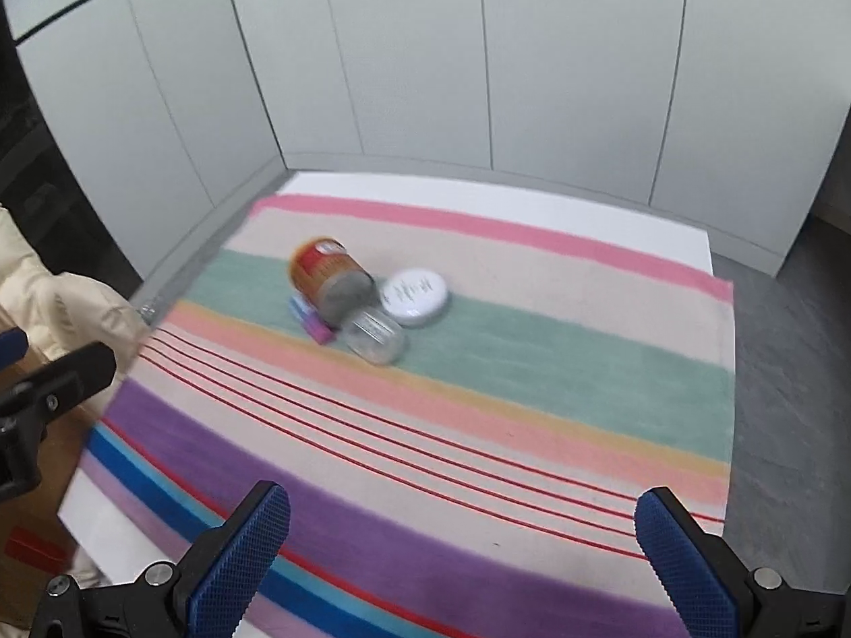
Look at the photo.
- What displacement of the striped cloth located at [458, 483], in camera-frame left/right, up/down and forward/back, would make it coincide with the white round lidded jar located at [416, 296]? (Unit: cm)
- left: 3.5 cm, up: 13.5 cm and forward: 7.2 cm
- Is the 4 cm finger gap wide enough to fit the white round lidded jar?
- no
